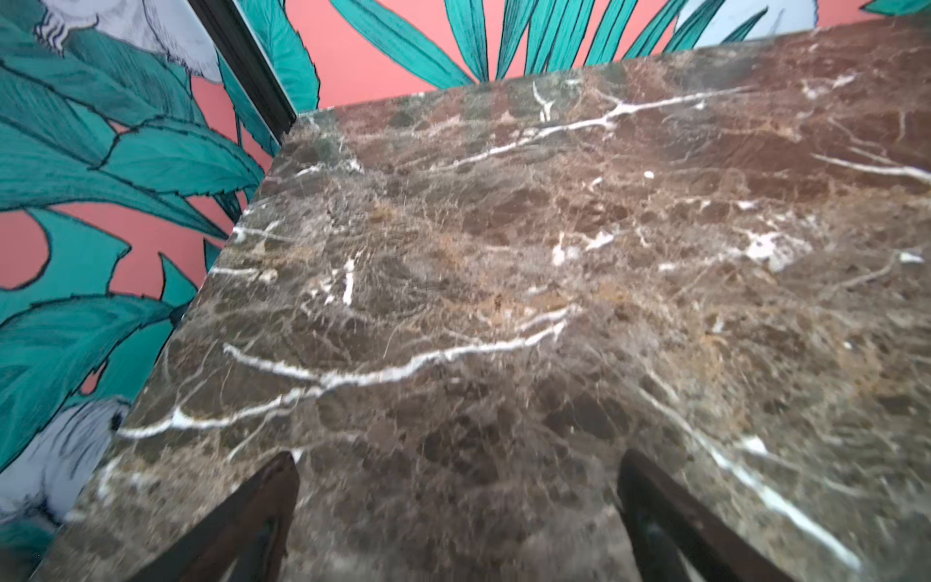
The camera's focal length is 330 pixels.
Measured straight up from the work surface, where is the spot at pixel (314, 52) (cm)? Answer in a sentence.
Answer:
Its height is 4.6 centimeters.
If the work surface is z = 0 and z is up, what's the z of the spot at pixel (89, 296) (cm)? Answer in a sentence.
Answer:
It's 2.4 centimeters up.
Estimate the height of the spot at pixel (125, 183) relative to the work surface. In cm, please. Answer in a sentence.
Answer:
Its height is 5.2 centimeters.
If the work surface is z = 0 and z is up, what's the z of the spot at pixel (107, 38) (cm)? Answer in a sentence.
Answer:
Its height is 12.2 centimeters.
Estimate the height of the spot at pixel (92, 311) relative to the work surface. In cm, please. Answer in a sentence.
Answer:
Its height is 1.7 centimeters.
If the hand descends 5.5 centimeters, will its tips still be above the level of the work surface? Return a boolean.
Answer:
True.
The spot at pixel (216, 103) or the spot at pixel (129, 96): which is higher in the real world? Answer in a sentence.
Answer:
The spot at pixel (129, 96) is higher.
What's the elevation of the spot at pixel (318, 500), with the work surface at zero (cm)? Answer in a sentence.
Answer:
It's 0.0 centimeters up.
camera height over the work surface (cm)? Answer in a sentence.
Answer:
It's 17.6 centimeters up.
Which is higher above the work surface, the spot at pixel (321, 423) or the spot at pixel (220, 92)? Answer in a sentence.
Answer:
It's the spot at pixel (220, 92).
